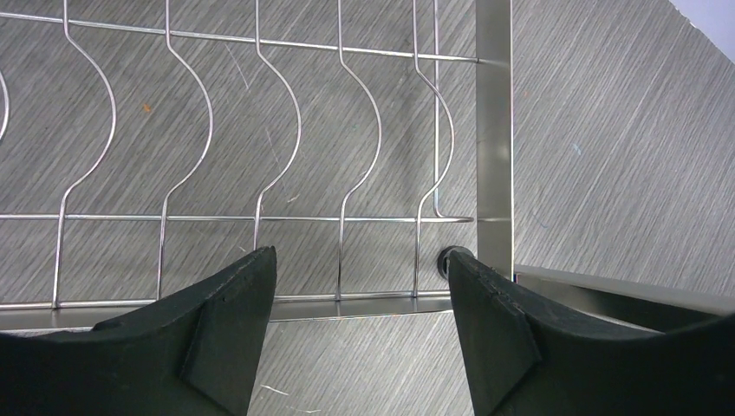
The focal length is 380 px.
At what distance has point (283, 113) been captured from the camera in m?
0.218

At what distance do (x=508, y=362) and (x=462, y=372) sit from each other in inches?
6.72

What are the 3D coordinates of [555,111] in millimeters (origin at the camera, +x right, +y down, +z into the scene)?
(130, -69, 259)

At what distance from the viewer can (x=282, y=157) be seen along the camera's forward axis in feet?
0.714

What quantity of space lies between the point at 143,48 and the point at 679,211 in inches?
14.86

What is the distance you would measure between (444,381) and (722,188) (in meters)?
0.267

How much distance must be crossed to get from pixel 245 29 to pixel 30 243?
160 millimetres

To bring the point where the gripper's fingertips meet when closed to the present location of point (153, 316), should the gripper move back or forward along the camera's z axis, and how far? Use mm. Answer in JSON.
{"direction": "back", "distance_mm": 71}

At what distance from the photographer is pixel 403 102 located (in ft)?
0.768

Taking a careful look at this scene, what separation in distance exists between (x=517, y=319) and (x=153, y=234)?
19.2 cm

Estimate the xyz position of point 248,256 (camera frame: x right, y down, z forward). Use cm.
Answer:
(-4.1, 1.6, 13.0)

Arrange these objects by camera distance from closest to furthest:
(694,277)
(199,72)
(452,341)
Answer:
(199,72) < (452,341) < (694,277)

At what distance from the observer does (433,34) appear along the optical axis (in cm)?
23.9

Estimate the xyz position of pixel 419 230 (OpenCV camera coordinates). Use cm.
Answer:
(3.2, 1.2, 23.4)

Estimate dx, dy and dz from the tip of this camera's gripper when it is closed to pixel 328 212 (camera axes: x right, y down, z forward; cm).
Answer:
(-2.1, -1.6, 7.4)

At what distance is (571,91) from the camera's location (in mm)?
262

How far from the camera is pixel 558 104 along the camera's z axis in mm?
259

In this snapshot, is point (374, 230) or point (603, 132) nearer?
point (374, 230)

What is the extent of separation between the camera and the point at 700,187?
286 mm

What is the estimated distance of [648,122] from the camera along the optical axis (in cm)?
27.6

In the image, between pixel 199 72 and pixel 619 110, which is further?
pixel 619 110

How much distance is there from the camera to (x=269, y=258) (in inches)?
5.46

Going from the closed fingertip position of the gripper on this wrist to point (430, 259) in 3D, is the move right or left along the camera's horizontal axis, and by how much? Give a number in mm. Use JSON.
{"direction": "right", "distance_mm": 42}

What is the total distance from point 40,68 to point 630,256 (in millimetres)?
384

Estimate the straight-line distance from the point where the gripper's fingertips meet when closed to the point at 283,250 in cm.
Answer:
8.2

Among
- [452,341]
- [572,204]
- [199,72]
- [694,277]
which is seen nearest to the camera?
[199,72]

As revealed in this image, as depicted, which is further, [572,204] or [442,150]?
[572,204]
